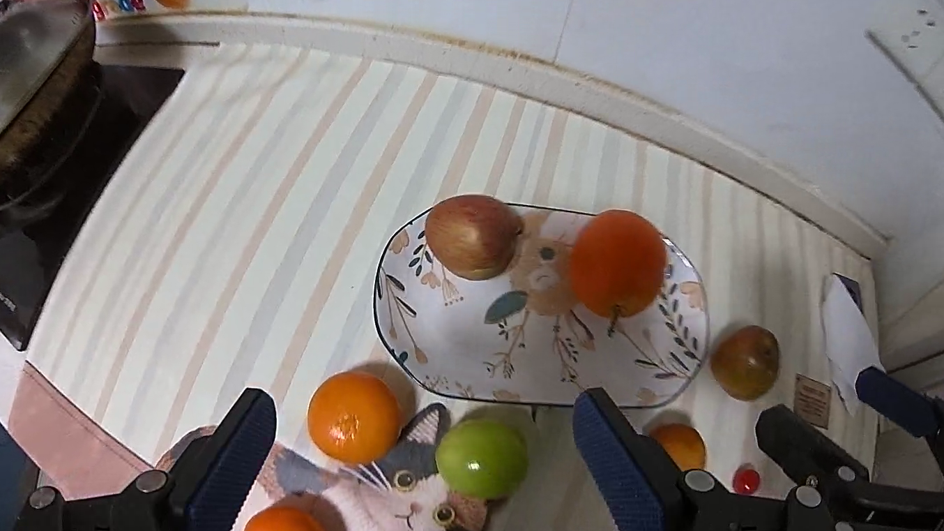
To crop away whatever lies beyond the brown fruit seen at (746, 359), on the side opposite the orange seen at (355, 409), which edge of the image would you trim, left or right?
right

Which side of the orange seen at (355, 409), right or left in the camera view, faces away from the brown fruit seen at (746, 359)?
left

